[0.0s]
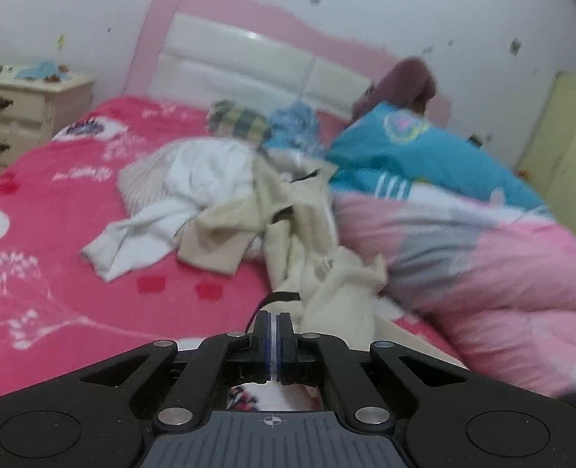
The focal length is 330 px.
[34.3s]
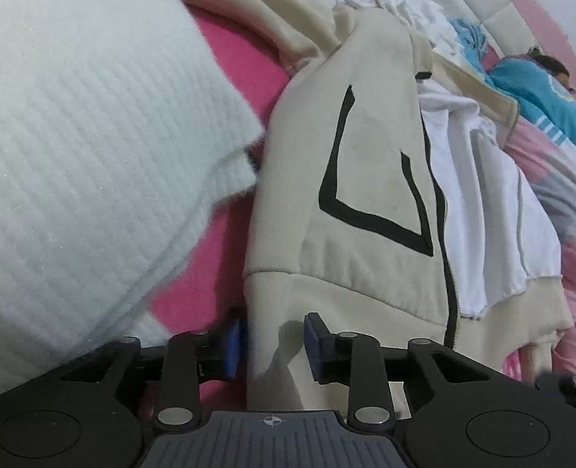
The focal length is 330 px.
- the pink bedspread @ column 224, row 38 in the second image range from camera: 0.217 m
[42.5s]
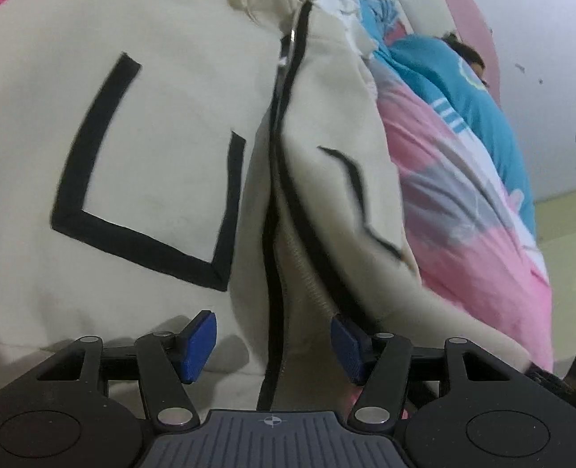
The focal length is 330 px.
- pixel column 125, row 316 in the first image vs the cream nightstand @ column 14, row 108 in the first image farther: The cream nightstand @ column 14, row 108 in the first image
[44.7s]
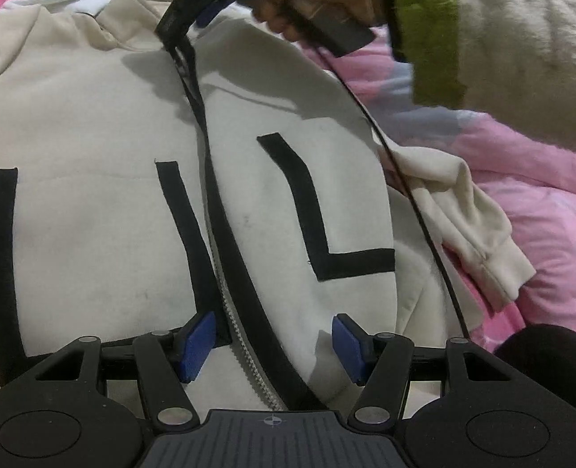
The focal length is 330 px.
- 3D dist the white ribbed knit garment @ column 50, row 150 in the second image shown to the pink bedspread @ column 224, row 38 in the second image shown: 0.201 m
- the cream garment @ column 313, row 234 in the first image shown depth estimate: 0.570 m
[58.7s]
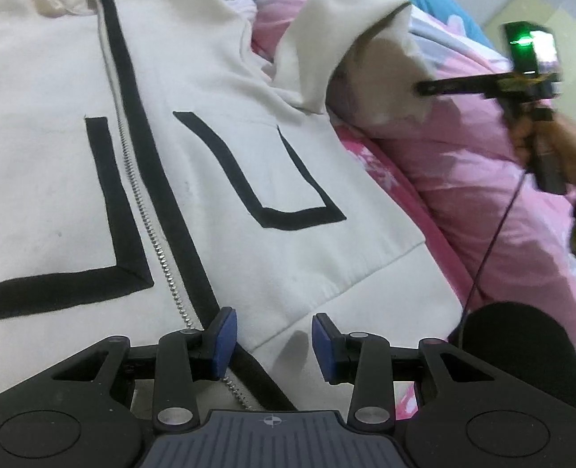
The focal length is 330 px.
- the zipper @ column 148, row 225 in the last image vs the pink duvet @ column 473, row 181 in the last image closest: The zipper
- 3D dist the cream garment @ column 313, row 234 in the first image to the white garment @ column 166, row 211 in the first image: 0.258 m
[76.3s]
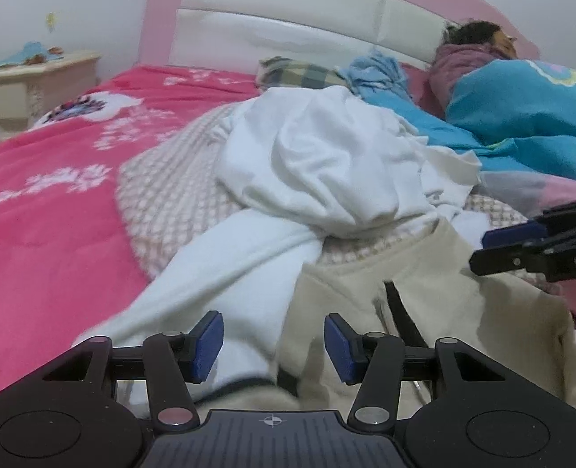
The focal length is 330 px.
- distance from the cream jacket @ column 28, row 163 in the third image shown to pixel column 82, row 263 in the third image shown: 0.047 m
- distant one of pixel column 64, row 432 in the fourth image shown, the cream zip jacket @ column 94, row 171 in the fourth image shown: The cream zip jacket @ column 94, row 171 in the fourth image shown
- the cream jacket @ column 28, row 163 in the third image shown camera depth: 0.098 m
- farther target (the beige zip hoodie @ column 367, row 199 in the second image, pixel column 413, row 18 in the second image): Pixel column 413, row 18 in the second image
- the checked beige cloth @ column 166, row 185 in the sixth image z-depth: 0.291 m
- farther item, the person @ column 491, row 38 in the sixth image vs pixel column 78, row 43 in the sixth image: Pixel column 78, row 43 in the sixth image
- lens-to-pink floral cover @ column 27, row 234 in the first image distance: 0.408 m
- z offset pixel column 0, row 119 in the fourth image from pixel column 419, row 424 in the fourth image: 0.077 m
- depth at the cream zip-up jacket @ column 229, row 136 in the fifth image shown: 0.240 m
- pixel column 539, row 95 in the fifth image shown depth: 0.222 m
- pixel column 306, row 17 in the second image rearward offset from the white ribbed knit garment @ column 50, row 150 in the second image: 0.191 m
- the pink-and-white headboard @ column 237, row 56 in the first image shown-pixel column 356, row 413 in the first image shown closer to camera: Pixel column 356, row 413 in the first image shown
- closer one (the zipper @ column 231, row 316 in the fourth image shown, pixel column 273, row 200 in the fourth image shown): The zipper @ column 231, row 316 in the fourth image shown
